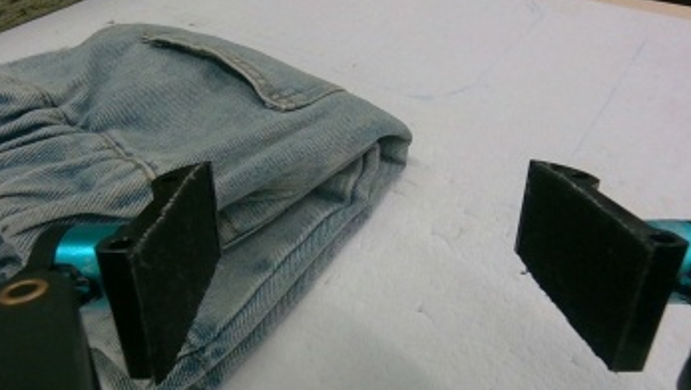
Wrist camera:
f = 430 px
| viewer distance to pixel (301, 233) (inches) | 6.8 |
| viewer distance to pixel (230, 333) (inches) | 5.5 |
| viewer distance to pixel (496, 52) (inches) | 11.8 |
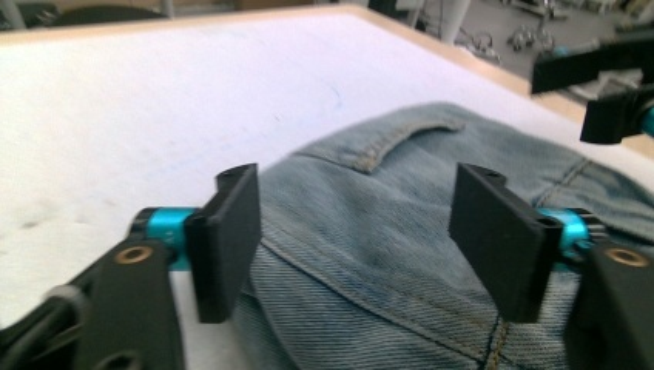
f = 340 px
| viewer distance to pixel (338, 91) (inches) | 11.9 |
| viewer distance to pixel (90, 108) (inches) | 8.8 |
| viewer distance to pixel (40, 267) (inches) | 5.5 |
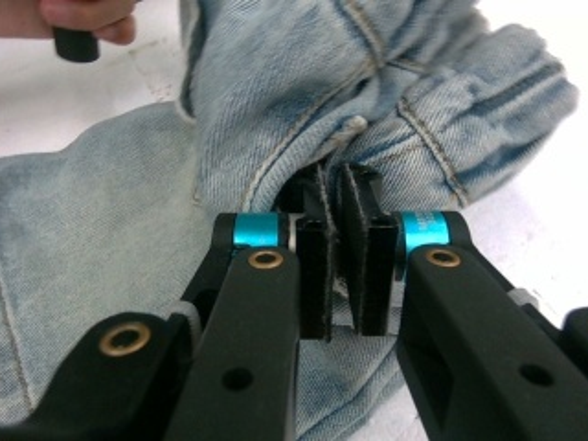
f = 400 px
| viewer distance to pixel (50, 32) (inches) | 8.7 |
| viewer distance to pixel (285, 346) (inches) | 2.1 |
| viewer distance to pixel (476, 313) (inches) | 2.3 |
